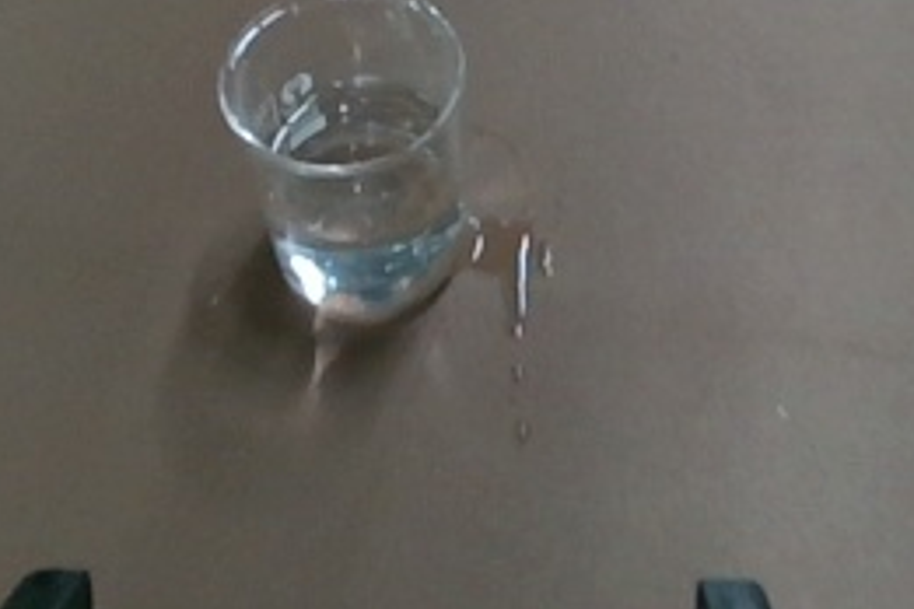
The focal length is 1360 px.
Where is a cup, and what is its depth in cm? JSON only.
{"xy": [337, 85], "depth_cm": 32.5}
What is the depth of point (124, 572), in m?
0.269
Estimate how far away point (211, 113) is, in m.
0.338
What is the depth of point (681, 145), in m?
0.329
